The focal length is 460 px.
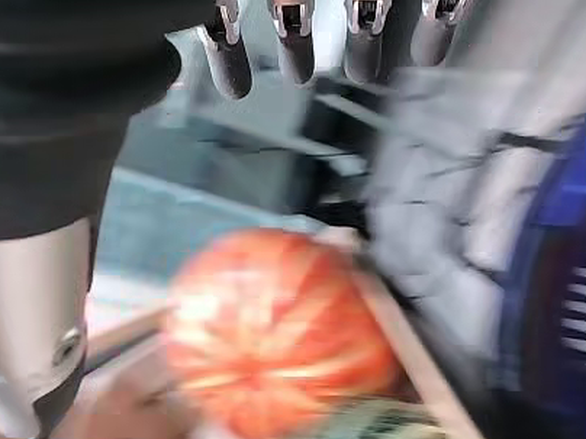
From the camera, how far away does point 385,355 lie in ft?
1.472

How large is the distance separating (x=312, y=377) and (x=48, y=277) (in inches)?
15.21

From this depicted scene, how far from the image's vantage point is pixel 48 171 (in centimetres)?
7.1

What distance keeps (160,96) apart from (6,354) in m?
0.060

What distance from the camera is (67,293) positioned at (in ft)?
0.312

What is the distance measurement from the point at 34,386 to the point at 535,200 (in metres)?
0.470

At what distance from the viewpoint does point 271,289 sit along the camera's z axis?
19.25 inches

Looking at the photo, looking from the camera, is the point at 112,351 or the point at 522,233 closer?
the point at 522,233

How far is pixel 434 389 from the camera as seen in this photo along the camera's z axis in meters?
0.386

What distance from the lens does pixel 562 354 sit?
0.431 metres

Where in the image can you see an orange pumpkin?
[274, 328]

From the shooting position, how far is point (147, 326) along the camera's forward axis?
639 mm

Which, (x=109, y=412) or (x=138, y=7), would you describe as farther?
(x=109, y=412)

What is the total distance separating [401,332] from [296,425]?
131 mm

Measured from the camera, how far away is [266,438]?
473 mm

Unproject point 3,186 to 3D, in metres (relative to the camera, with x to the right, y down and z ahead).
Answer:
(-0.041, -0.005, 0.070)

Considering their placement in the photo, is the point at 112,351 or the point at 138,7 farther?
the point at 112,351

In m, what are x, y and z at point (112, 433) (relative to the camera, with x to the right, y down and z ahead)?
(-0.211, 0.252, 0.573)
